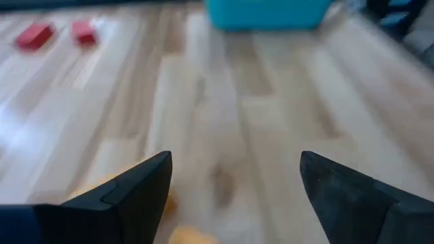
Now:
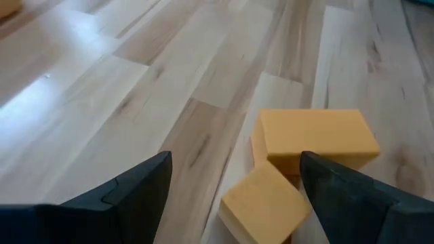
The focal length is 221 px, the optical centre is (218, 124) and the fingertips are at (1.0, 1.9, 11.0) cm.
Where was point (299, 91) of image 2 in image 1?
[134, 147]
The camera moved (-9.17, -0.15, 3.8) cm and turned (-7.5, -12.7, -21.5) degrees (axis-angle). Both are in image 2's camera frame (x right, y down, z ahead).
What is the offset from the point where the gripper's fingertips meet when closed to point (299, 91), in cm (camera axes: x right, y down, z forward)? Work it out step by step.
In image 1: (134, 147)
Lens distortion: small
Corrected for the turn = (134, 147) rotated by (7.5, 12.7, 21.5) degrees = (188, 96)
Shift in x = 188 − 299 = -111 px
Pixels from centre = 188 − 218 = -30 px
Depth = (focal length × move right − pixels from centre × move ahead) ÷ shift = (221 × (-9.17) − (-30) × 3.8) ÷ (-111) = (-2026.57 − (-114)) ÷ (-111) = -1912.57 ÷ (-111) = 17.2 cm
Right of the camera = (x − centre x) × depth ÷ focal length = (299 − 218) × 17.2 ÷ 221 = 6.3 cm
Down from the camera = (y − centre y) × depth ÷ focal length = (91 − 124) × 17.2 ÷ 221 = -2.6 cm
Offset = (right, down, depth) − fingertips = (6.3, -2.6, 17.2) − (1.0, 1.9, 11.0) = (5.3, -4.5, 6.2) cm
If I closed now, would that point be between the fingertips? no
